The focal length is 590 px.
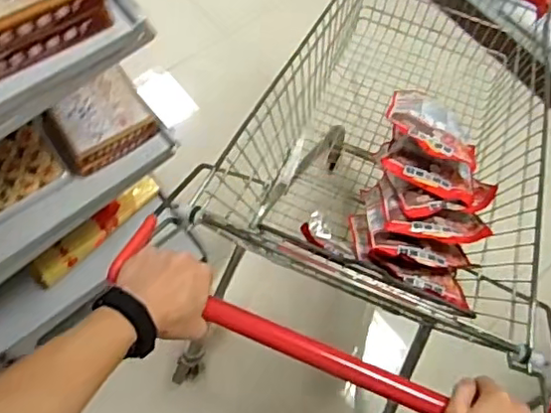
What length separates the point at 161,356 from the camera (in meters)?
1.496

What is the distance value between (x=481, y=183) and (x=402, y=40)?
41.2 cm

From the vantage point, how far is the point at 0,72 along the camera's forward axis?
0.561 meters

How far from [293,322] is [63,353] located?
53.12 inches

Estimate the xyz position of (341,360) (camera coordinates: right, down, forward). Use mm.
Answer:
(71, 164, 649)

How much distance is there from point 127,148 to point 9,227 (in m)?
0.191

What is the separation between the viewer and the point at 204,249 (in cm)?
149.5

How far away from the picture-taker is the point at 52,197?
83.7 cm

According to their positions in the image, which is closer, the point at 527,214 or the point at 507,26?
the point at 527,214

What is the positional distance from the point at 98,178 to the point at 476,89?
87.5 centimetres

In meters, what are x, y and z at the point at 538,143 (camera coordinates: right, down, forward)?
(0.428, -0.103, 0.942)

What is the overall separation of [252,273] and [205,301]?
114.3 cm

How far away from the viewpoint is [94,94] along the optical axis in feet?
2.838

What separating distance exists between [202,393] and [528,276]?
96.3cm

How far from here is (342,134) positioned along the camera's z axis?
1.307 metres

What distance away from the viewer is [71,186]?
0.848m

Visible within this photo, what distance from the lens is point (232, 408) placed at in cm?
153.3

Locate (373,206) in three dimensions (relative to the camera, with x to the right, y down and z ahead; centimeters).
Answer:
(18.9, -0.1, 113.4)

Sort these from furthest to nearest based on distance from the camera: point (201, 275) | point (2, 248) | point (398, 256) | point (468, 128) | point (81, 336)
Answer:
1. point (468, 128)
2. point (398, 256)
3. point (2, 248)
4. point (201, 275)
5. point (81, 336)

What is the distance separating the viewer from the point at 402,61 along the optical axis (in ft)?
4.371

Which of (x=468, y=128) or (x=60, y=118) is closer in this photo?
(x=60, y=118)

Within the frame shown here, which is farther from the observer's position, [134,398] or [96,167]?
[134,398]

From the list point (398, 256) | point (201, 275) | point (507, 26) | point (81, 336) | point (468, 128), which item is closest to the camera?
point (81, 336)
